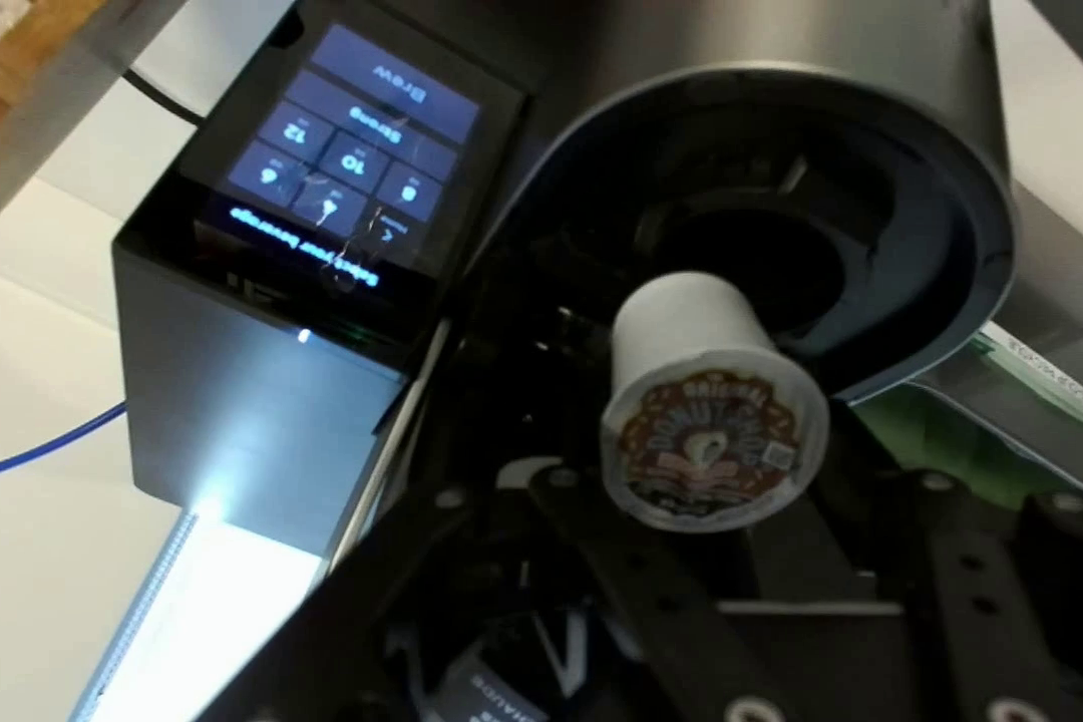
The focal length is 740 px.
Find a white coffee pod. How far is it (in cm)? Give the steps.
Pixel: (716, 417)
Opposite edges: (613, 393), (828, 419)
Size in pixels = sqrt((828 - 613)^2 + (419 - 393)^2) = 217 px
Actual size ≈ 4.3 cm
Depth = focal length * actual size / size in pixels = 740 * 4.3 / 217 = 14.7 cm
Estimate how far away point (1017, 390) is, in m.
0.38
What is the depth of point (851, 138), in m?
0.15
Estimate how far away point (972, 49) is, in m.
0.16
